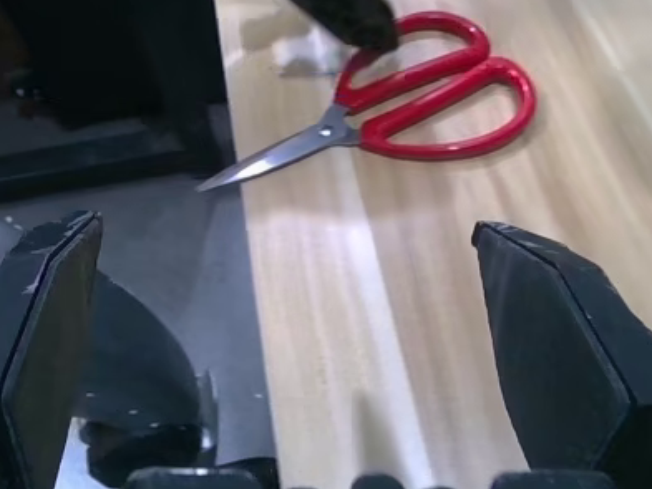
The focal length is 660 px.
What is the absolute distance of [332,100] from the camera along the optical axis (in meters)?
0.320

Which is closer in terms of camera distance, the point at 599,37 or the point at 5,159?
the point at 599,37

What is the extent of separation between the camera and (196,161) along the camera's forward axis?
1007 mm

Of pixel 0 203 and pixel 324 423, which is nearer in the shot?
pixel 324 423

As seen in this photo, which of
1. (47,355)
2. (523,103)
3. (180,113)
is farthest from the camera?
(180,113)

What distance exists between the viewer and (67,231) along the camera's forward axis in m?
0.106

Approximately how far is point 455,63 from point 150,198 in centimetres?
79.8

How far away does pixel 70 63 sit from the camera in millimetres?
955

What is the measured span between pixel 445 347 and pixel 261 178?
11.0 centimetres

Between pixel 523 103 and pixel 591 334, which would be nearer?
pixel 591 334

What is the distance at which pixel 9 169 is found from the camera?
0.972 metres

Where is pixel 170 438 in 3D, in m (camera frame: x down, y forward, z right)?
(0.146, 0.490, -0.118)

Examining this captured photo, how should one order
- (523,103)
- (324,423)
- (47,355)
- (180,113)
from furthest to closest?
(180,113) → (523,103) → (324,423) → (47,355)

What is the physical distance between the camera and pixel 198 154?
3.242ft

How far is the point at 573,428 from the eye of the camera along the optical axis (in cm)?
9.6

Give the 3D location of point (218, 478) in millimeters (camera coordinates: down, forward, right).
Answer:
(22, 63, -10)

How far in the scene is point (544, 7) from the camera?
0.356m

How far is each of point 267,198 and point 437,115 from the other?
92mm

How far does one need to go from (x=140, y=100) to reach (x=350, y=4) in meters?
0.827

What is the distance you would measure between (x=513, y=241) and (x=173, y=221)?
94.4 centimetres

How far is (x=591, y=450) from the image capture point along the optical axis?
3.60 inches

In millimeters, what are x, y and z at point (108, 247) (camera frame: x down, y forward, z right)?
(6, 999, -343)

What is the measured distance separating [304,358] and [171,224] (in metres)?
0.796
